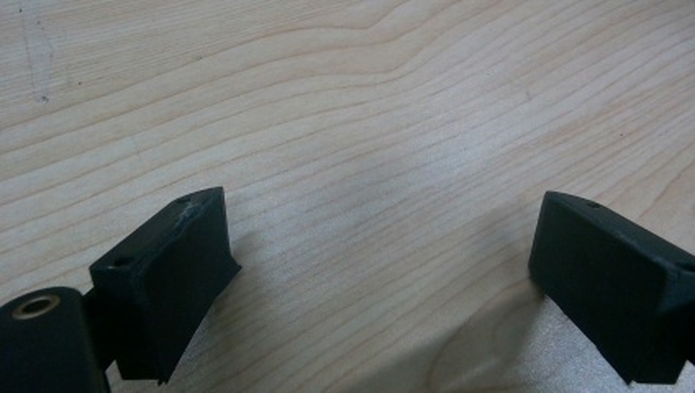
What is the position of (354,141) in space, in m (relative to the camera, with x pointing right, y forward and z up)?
(0.002, 0.118, 0.018)

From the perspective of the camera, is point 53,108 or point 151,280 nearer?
point 151,280

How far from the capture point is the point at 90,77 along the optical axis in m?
0.130

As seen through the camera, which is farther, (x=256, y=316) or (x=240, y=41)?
(x=240, y=41)

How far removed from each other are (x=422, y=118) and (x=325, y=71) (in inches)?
1.58

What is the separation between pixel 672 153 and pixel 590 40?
0.054 metres

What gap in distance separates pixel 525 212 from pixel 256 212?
8.1 cm

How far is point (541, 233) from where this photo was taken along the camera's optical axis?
8.4cm

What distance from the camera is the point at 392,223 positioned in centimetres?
10.5

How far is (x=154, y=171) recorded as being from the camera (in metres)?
0.112

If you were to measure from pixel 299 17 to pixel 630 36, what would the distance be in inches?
5.21

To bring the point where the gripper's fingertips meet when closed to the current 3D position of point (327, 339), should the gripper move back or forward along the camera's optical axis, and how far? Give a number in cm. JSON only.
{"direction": "back", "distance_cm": 2.3}

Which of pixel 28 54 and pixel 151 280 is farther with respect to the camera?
pixel 28 54

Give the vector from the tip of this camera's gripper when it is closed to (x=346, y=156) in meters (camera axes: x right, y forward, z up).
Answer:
(-0.010, 0.002, 0.021)

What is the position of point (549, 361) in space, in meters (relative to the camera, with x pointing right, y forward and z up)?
(0.051, 0.088, -0.041)

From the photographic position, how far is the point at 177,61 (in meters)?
0.134

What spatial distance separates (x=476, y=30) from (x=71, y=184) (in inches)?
6.09

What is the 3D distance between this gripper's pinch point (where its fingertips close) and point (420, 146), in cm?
2.8

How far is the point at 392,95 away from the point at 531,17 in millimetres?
73

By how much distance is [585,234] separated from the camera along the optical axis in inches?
2.81

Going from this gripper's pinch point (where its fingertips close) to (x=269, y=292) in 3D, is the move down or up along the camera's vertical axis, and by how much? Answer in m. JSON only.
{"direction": "down", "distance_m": 0.018}

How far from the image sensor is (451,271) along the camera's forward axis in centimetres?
9.9

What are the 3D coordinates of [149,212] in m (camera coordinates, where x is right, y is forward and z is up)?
(-0.059, 0.106, -0.005)

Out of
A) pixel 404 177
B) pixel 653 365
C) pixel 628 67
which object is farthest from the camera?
pixel 628 67

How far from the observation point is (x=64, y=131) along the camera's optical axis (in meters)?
0.119

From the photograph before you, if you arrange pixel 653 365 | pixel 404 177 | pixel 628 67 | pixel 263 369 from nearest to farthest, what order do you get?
pixel 653 365
pixel 263 369
pixel 404 177
pixel 628 67

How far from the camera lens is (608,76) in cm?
13.1
